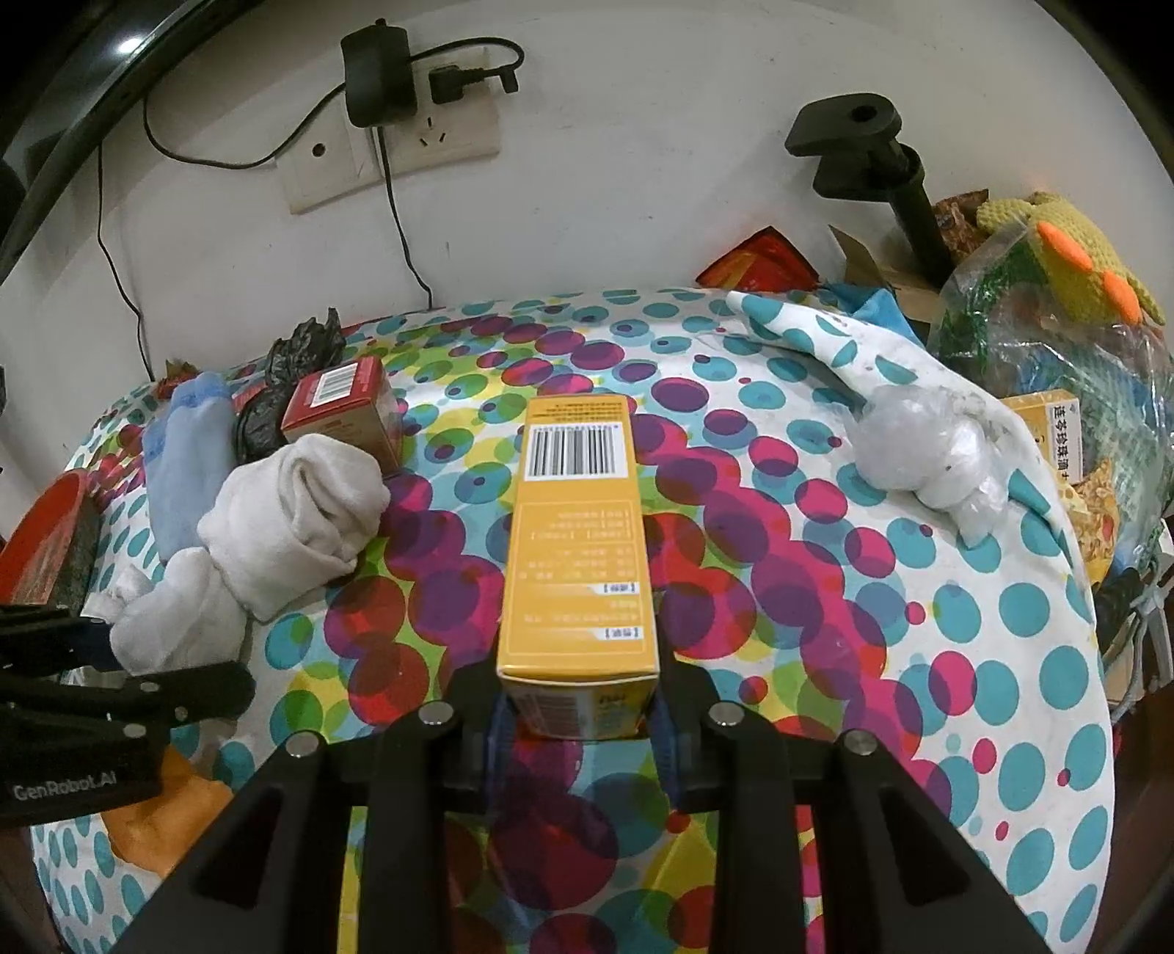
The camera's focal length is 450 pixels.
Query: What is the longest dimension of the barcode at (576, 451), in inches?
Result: 1.0 in
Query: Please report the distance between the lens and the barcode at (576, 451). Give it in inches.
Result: 4.4 in
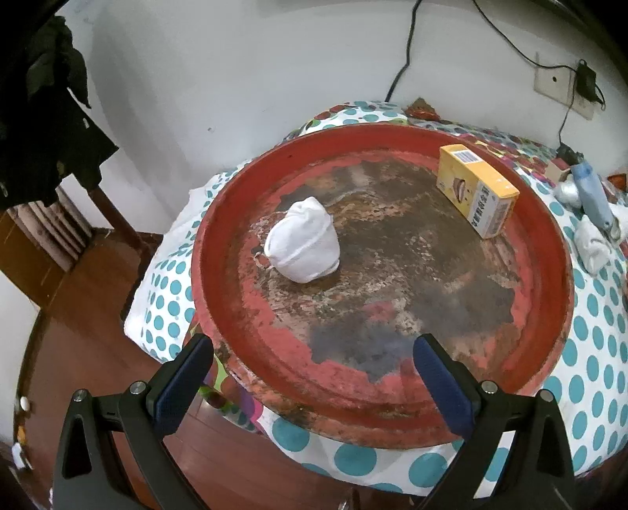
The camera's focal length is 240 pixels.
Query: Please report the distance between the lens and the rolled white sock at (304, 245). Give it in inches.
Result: 6.1 in
